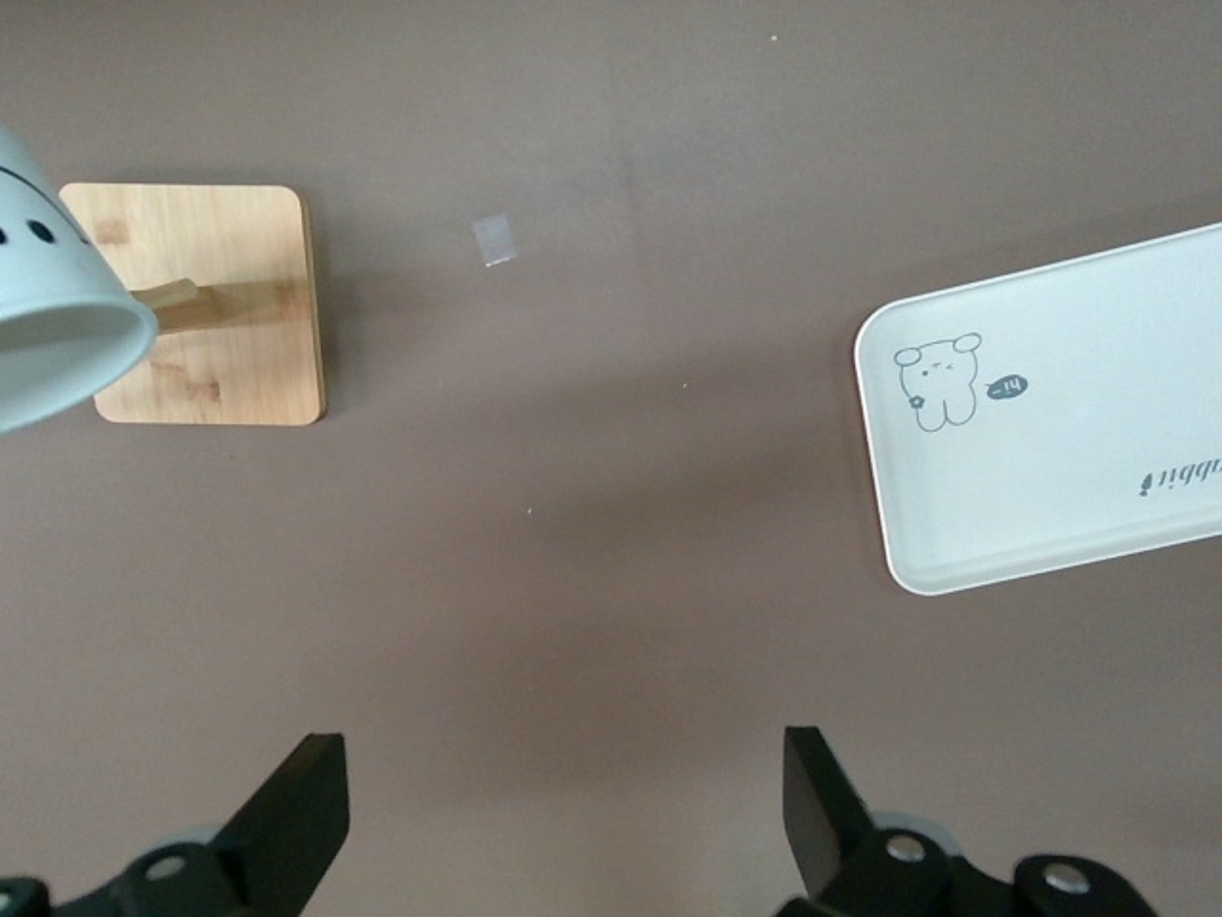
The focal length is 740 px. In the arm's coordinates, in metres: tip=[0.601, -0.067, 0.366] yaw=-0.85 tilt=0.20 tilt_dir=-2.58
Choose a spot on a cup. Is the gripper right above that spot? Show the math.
Cup: pixel (73, 329)
Where the gripper would land: (618, 403)
Error right in the image ≈ -0.202 m
Error up in the image ≈ 0.080 m
Image right, in the arm's axes = (cos(yaw), sin(yaw)) = (cos(-0.85), sin(-0.85)) = (0.660, -0.751)
Image up, in the arm's axes = (-sin(yaw), cos(yaw)) = (0.751, 0.660)
Move = error right · image right + error up · image up = -0.202 · (0.660, -0.751) + 0.080 · (0.751, 0.660) = (-0.073, 0.205) m
Target = tip + move = (0.601, -0.067) + (-0.073, 0.205) = (0.528, 0.138) m
Length of the move = √((-0.073)² + 0.205²) = 0.218 m
Lined up (within 0.02 m)? 0.218 ≥ 0.02, so no
